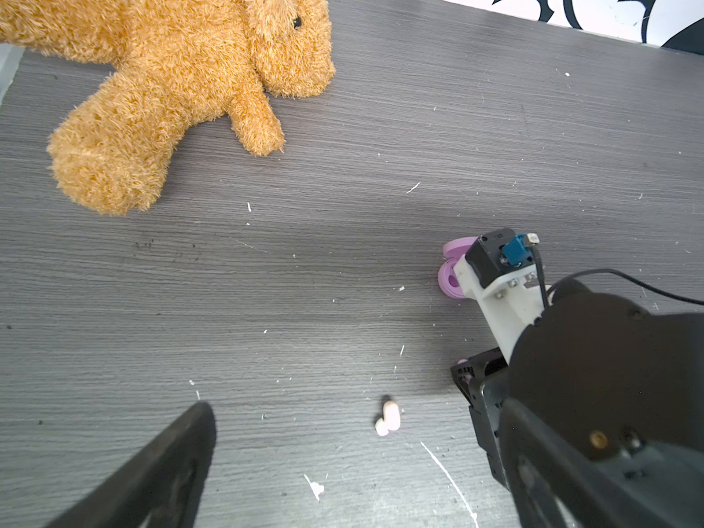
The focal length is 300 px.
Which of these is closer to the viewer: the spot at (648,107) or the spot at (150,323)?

the spot at (150,323)

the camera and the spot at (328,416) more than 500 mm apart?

no

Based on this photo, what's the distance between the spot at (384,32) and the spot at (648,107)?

about 467 mm

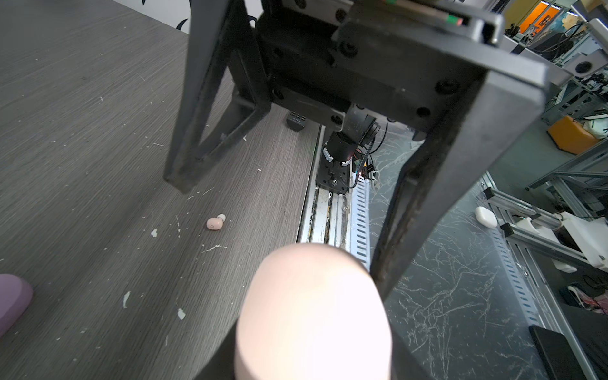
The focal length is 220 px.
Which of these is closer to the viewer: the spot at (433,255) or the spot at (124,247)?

the spot at (124,247)

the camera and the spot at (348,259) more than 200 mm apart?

no

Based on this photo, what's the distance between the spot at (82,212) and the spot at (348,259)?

about 363 mm

